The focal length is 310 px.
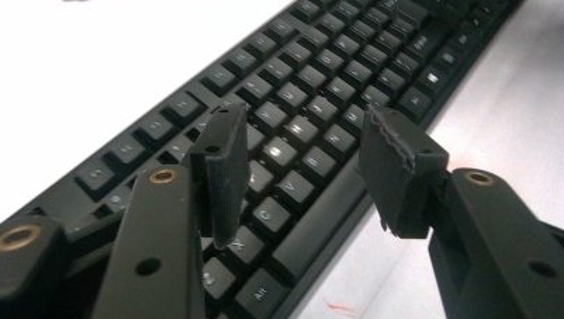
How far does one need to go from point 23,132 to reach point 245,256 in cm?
15.6

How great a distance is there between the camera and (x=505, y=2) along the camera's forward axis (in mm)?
237

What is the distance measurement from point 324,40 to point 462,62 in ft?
0.310

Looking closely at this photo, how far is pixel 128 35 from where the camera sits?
224mm

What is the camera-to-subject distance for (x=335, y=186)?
0.516 ft

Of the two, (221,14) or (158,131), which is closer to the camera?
(158,131)

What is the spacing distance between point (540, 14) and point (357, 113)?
219 mm

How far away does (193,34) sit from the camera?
228 millimetres

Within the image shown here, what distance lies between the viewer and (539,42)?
0.241m

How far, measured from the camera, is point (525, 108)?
0.683 ft

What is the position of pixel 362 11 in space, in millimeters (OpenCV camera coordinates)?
(58, -107, 218)

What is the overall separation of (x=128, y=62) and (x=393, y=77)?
0.178 metres

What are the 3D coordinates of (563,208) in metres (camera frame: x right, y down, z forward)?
(0.164, 0.029, 0.176)

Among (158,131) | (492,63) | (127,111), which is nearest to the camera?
(158,131)

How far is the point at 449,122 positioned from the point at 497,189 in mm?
145

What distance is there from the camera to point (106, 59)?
212 millimetres

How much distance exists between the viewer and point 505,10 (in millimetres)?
235

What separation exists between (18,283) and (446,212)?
8.7 cm

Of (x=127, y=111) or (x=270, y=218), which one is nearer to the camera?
(x=270, y=218)

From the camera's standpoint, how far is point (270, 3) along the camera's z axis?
0.249m

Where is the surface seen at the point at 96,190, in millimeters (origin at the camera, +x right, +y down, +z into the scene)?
(-89, 15, 147)

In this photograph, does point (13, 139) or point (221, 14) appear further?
point (221, 14)

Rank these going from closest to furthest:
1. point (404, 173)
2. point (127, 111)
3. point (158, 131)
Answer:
point (404, 173) < point (158, 131) < point (127, 111)
